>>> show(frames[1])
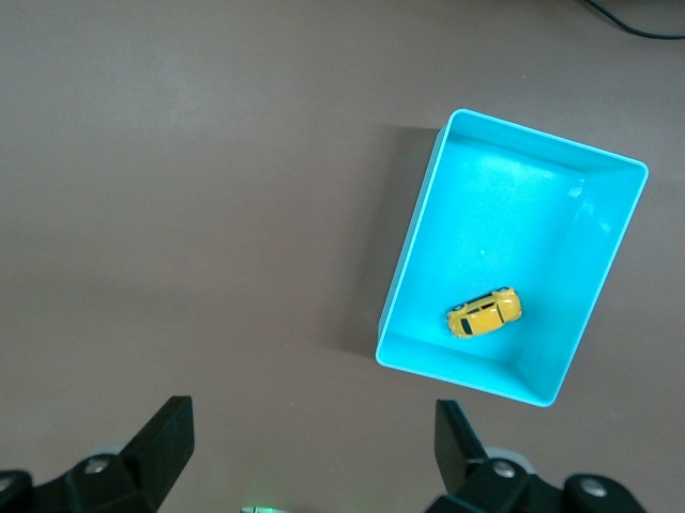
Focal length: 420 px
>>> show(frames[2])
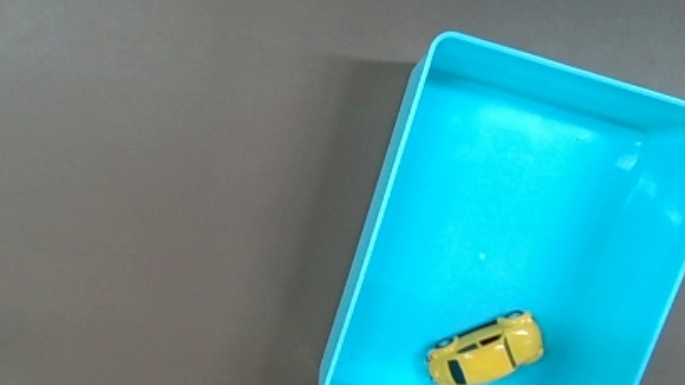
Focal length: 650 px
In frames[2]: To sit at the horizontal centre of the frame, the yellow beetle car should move left.
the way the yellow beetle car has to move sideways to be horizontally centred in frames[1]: left.
